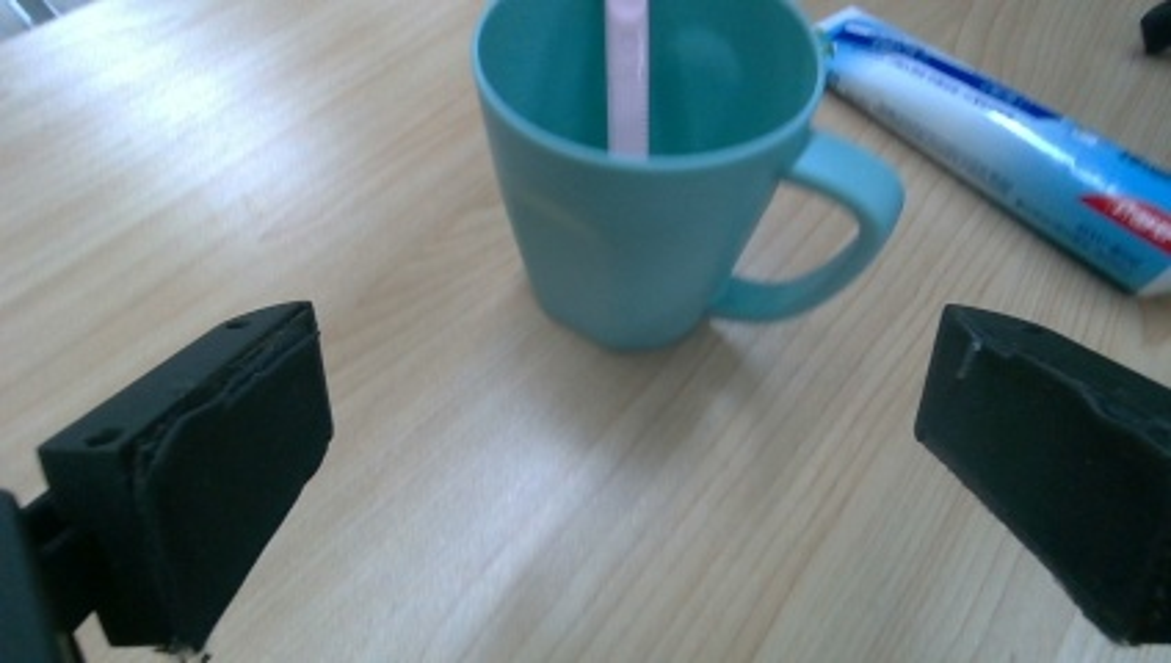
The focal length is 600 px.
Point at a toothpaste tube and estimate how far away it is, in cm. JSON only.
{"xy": [1086, 194], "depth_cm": 22.1}
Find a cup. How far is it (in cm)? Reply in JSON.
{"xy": [631, 227], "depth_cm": 14.6}
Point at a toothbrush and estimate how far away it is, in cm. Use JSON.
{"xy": [628, 87], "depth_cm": 16.2}
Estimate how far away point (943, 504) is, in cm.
19.2
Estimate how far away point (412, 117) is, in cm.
28.0
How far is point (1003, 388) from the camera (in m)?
0.070
